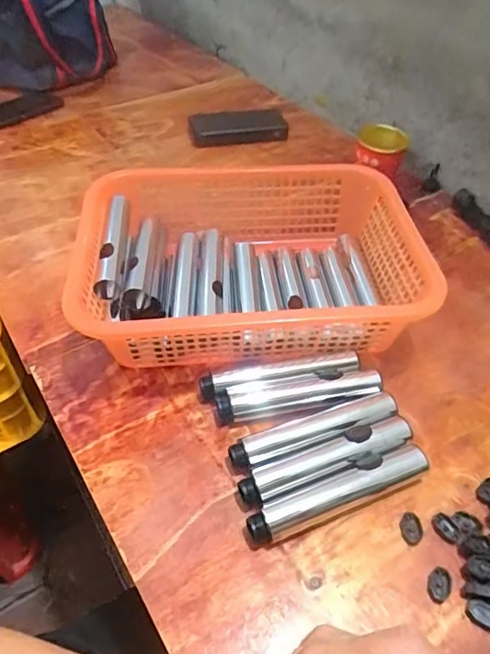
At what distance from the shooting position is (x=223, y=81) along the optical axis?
90.6cm

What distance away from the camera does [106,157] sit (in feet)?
2.451

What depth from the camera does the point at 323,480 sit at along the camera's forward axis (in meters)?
0.388

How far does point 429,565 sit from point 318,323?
0.204 meters

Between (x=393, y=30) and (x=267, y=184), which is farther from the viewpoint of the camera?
(x=393, y=30)

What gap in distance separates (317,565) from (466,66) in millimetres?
603

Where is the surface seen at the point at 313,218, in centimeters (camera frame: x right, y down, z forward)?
(8.3, -13.2, 60.2)

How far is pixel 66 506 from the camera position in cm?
103.1

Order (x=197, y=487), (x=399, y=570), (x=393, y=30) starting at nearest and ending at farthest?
(x=399, y=570) → (x=197, y=487) → (x=393, y=30)

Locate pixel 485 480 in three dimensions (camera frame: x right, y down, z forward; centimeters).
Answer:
(19.6, 12.5, 40.4)

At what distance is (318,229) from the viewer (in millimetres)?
610

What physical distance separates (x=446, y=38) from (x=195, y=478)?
61.9 centimetres

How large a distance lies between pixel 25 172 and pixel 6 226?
12.4 cm

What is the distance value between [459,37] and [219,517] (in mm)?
626

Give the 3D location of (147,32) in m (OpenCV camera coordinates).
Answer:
(-0.208, -0.628, 1.057)

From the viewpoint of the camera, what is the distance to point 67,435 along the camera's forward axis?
0.436 m

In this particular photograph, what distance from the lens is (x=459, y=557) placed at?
0.366 meters

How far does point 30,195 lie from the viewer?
2.233 feet

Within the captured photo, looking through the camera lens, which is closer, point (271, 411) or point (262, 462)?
point (262, 462)

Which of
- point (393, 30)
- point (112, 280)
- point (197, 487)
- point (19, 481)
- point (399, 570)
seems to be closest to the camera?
point (399, 570)

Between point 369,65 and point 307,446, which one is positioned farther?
point 369,65

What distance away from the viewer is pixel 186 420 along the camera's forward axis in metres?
0.448

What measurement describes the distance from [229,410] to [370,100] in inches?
22.74
